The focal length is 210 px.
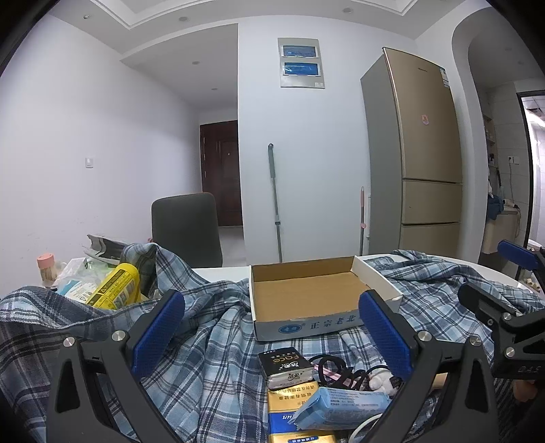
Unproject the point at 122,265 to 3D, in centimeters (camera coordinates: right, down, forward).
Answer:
(-22.6, 5.3, 25.4)

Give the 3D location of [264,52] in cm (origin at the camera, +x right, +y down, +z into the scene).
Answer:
(-6.0, -136.8, 118.8)

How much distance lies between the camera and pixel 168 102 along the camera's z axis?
2.392 meters

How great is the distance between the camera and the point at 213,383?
191 mm

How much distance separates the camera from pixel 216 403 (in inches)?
6.29

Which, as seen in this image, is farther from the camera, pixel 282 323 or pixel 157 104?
pixel 157 104

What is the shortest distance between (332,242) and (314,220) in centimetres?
21.8

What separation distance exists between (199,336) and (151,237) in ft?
7.980

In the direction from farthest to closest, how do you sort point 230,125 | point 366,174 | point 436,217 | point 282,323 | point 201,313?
1. point 230,125
2. point 366,174
3. point 436,217
4. point 201,313
5. point 282,323

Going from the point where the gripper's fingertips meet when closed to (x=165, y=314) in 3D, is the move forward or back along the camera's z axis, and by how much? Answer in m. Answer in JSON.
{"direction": "back", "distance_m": 0.046}

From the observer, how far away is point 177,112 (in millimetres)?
2747

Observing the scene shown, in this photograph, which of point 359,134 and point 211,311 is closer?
point 211,311

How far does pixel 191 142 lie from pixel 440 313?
4.065m

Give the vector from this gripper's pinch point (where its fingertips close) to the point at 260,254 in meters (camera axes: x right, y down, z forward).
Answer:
(-0.089, 0.149, 1.430)

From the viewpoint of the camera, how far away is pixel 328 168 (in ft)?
4.616

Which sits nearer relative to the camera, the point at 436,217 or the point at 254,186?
the point at 436,217

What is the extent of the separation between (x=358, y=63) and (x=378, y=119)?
2.037 ft

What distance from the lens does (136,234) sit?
193.6 cm

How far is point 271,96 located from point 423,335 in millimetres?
1594

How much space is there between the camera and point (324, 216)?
1487 millimetres

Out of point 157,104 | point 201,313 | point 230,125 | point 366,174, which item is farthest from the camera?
point 230,125

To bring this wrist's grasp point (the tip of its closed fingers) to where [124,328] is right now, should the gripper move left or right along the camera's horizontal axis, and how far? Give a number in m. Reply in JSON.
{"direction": "left", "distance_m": 0.147}

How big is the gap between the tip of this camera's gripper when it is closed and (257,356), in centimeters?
14.8

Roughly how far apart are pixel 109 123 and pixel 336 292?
2202mm

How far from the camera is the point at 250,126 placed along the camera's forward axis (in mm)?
1353

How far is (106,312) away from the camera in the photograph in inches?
5.38

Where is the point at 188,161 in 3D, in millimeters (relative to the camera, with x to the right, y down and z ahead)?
(-1493, -1232, 3385)
